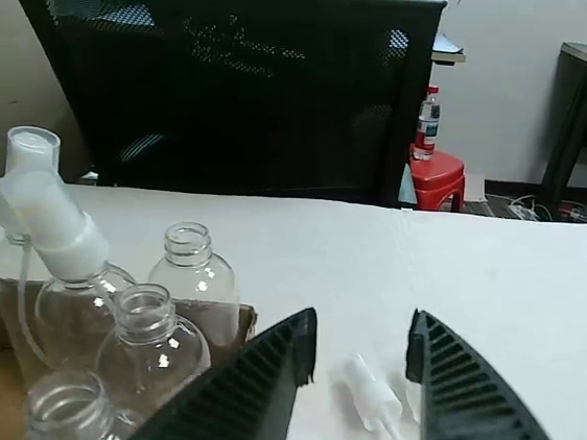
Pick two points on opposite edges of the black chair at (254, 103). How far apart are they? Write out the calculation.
True size ≈ 40.7 cm
Edges: (69, 103), (420, 103)
Apparent size = 420 − 69 = 351 px
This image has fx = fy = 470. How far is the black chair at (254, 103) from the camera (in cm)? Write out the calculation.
Distance from the camera = focal length × true size ÷ apparent size = 470 × 40.7 ÷ 351 = 54.5 cm
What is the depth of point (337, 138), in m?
0.569
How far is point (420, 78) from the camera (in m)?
0.516
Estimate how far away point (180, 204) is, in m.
0.452
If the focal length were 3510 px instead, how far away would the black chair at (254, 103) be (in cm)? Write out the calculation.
Distance from the camera = focal length × true size ÷ apparent size = 3510 × 40.7 ÷ 351 = 407.0 cm
